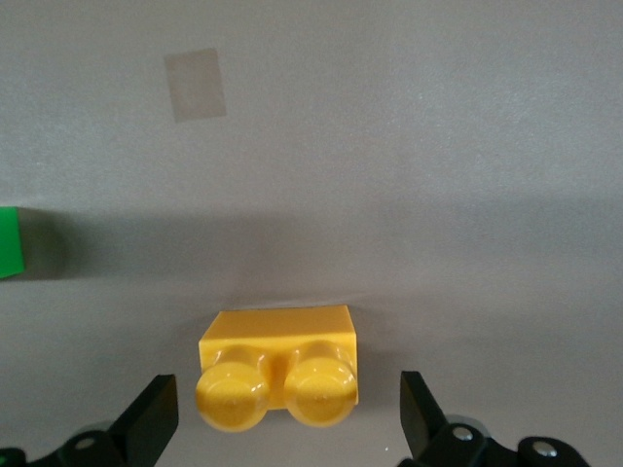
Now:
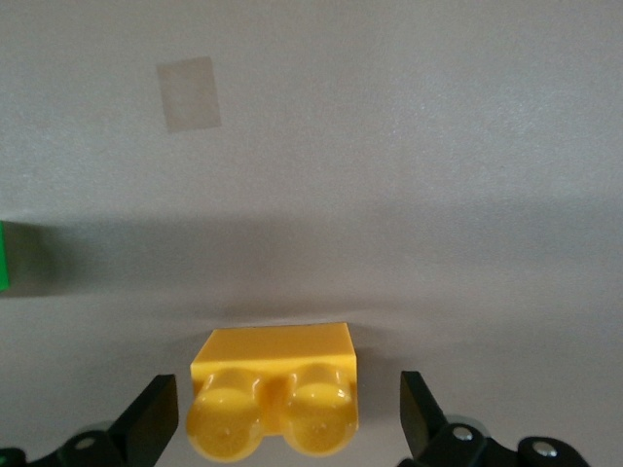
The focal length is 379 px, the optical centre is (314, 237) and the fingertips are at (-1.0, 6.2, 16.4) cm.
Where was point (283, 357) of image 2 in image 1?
[286, 335]
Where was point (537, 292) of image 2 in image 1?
[532, 276]
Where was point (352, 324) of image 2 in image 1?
[353, 306]
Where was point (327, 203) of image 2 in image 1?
[328, 190]
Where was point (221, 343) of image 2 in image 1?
[227, 323]
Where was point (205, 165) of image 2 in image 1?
[211, 153]
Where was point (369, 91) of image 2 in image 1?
[369, 82]
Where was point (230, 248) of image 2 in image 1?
[235, 233]
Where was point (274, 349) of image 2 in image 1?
[277, 328]
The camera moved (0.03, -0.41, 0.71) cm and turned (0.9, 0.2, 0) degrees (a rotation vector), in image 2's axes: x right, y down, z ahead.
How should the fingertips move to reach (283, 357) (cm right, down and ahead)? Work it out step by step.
Same point in image 1: (286, 335)
Lens distortion: small
Corrected for the turn = (286, 335) rotated by (-0.9, -0.2, 0) degrees = (285, 341)
Disparity in y = 341 - 357 = -16 px
Pixels from centre = 341 - 237 = 104 px
Depth = (focal length * move down - pixels from centre * move ahead) / disparity = (379 * (-0.41) - 104 * 0.71) / (-16) = (-155.39 - 73.84) / (-16) = -229.23 / (-16) = 14.3 cm
Right of the camera = (x - centre x) * depth / focal length = (283 - 314) * 14.3 / 379 = -1.2 cm
Down from the camera = (y - centre y) * depth / focal length = (357 - 237) * 14.3 / 379 = 4.5 cm
Offset = (right, down, depth) - fingertips = (-1.2, 4.5, 14.3) - (-1.0, 6.2, 16.4) = (-0.2, -1.7, -2.1) cm
Is that point where the fingertips would close? no
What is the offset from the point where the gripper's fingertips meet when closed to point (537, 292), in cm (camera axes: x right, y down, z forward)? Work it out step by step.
Same point in image 1: (532, 276)
Lens distortion: small
Corrected for the turn = (532, 276) rotated by (-0.9, -0.2, 0) degrees = (531, 282)
Disparity in y = 282 - 292 = -10 px
Pixels from centre = 282 - 237 = 45 px
Depth = (focal length * move down - pixels from centre * move ahead) / disparity = (379 * (-0.41) - 45 * 0.71) / (-10) = (-155.39 - 31.95) / (-10) = -187.34 / (-10) = 18.7 cm
Right of the camera = (x - centre x) * depth / focal length = (537 - 314) * 18.7 / 379 = 11.0 cm
Down from the camera = (y - centre y) * depth / focal length = (292 - 237) * 18.7 / 379 = 2.7 cm
Offset = (right, down, depth) - fingertips = (11.0, 2.7, 18.7) - (-1.0, 6.2, 16.4) = (12.0, -3.5, 2.3) cm
Is that point where the fingertips would close? no
